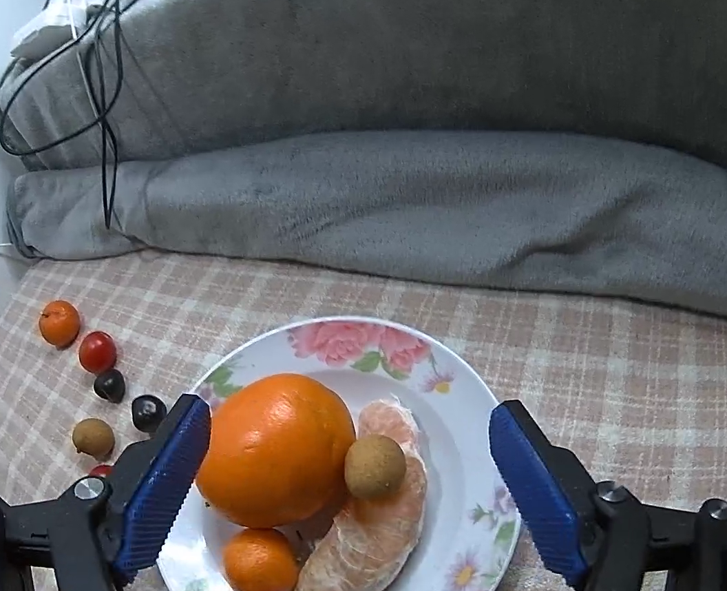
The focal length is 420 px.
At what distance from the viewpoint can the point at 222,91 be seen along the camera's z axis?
0.850 feet

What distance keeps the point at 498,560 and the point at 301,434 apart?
3.68 inches

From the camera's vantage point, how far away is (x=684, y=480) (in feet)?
0.499

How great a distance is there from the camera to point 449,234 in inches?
9.61

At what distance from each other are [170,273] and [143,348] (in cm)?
7.3

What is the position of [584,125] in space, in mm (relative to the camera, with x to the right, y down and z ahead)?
(125, -95, 202)

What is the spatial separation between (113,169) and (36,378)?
0.210 meters

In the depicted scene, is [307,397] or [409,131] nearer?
[307,397]

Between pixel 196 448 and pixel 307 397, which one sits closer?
pixel 196 448

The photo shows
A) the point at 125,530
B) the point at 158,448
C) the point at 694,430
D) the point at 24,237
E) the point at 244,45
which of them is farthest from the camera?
the point at 24,237

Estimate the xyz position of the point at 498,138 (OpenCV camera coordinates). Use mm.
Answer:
(76, -88, 218)

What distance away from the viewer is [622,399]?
189mm

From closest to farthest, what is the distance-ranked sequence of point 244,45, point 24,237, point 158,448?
point 158,448 → point 244,45 → point 24,237

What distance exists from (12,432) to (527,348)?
0.412 m

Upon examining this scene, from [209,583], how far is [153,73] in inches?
12.95

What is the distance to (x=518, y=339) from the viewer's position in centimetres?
22.7

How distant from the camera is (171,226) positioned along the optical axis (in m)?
0.314

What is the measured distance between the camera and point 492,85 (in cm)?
20.4

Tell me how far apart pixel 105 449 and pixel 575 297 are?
12.35 inches

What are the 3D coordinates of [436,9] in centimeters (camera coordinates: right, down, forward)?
(3.9, -14.4, 17.8)

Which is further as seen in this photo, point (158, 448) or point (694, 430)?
point (694, 430)

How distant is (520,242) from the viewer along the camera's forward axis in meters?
0.226

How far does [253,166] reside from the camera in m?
0.272
